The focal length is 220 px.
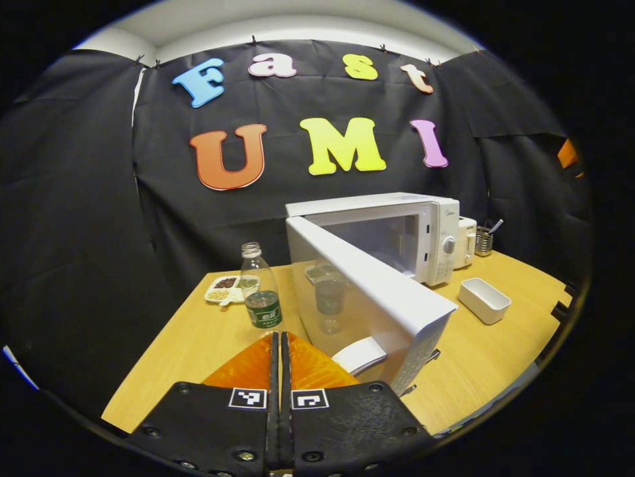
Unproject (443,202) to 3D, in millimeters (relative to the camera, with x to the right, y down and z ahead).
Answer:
(291, -92, 416)

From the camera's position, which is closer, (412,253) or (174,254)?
(412,253)

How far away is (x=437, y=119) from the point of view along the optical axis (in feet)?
2.672

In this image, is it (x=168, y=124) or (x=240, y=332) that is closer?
(x=240, y=332)

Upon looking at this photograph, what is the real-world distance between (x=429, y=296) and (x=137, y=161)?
963 millimetres

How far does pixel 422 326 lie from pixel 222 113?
3.120 ft

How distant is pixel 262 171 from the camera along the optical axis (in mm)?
756

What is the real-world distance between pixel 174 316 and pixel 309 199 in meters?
0.664

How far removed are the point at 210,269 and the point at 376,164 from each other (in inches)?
34.24

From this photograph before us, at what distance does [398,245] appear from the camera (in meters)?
0.561

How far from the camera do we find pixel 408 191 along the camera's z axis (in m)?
0.886

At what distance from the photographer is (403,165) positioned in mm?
861

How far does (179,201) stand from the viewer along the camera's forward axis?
667mm

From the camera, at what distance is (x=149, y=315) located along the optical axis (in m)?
0.583

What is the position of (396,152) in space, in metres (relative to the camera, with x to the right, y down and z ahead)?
(0.375, -0.439, 0.851)

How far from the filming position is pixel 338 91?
2.453 feet

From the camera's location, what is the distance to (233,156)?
71.2 centimetres

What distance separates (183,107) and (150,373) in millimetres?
1026

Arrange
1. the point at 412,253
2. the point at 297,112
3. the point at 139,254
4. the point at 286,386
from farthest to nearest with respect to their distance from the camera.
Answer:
the point at 297,112 → the point at 139,254 → the point at 412,253 → the point at 286,386

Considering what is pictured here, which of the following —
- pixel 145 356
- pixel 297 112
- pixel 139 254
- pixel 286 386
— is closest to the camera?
pixel 286 386

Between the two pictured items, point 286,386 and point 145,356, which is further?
point 145,356

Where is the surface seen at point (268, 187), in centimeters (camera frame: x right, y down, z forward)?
(-18.5, -22.5, 77.3)
